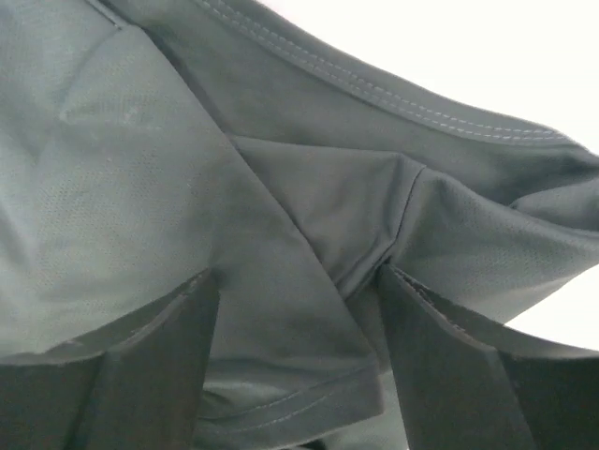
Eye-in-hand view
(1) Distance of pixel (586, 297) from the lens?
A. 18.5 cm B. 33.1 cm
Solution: A
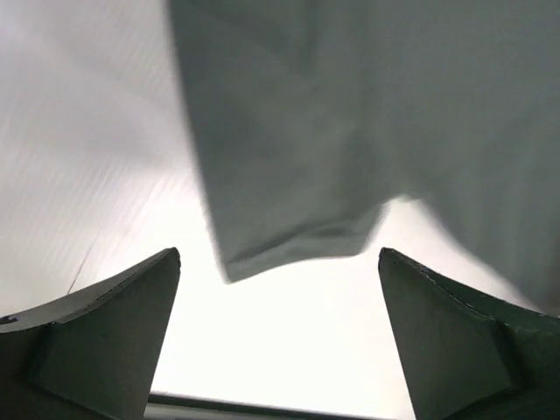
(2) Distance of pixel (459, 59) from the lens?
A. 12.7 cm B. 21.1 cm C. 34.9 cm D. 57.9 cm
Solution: B
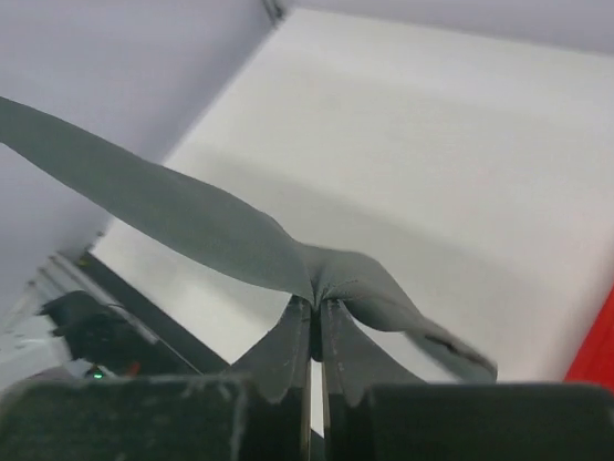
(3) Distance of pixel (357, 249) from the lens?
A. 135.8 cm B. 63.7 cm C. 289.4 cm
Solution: B
